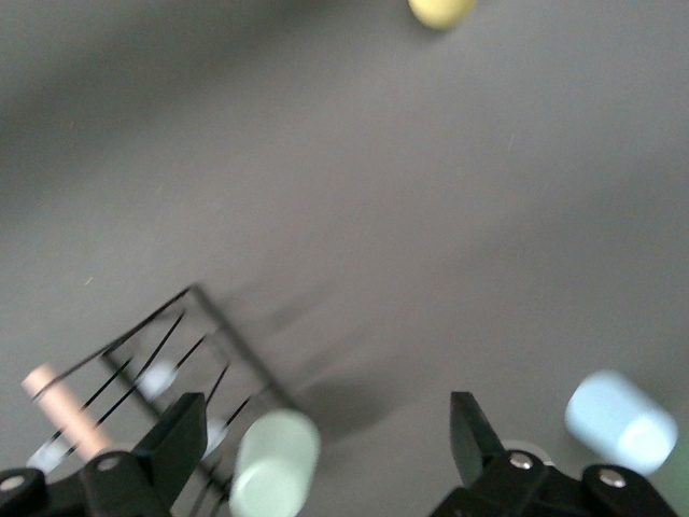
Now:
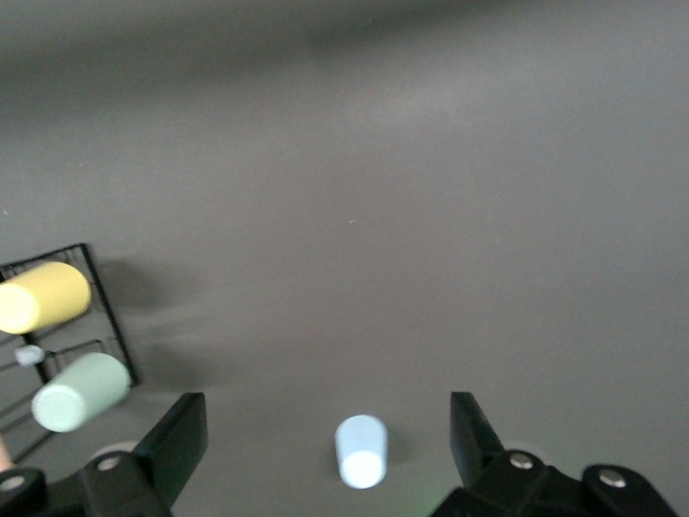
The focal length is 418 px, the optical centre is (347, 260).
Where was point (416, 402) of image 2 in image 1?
[651, 339]
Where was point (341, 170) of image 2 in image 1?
[478, 84]
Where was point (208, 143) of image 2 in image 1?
[306, 107]
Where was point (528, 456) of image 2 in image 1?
on the gripper
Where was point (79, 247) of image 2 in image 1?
[189, 292]
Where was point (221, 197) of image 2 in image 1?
[342, 168]
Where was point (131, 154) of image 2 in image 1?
[217, 154]
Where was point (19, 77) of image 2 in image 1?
[55, 107]
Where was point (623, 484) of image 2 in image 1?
on the gripper
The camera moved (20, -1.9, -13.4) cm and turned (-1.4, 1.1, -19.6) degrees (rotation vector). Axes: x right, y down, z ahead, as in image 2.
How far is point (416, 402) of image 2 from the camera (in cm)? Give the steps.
In image 1: (651, 339)
Lens distortion: small
With the camera's turn undone = (651, 339) rotated by (1.4, -1.1, 19.6) degrees = (596, 422)
Parallax in x = 596 - 416 = 180 px
Pixels from centre = 596 - 347 = 249 px
Depth = (focal length * move right - pixels from centre * move ahead) / parallax = (418 * 20 - 249 * (-13.4)) / 180 = (8360 - (-3336.6)) / 180 = 11696.6 / 180 = 65.0 cm
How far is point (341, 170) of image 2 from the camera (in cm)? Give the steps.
In image 1: (478, 84)
Lens distortion: small
With the camera's turn undone = (478, 84) rotated by (1.4, -1.1, 19.6) degrees = (524, 127)
Parallax in x = 524 - 341 = 183 px
Pixels from centre = 524 - 347 = 177 px
Depth = (focal length * move right - pixels from centre * move ahead) / parallax = (418 * 20 - 177 * (-13.4)) / 183 = (8360 - (-2371.8)) / 183 = 10731.8 / 183 = 58.6 cm
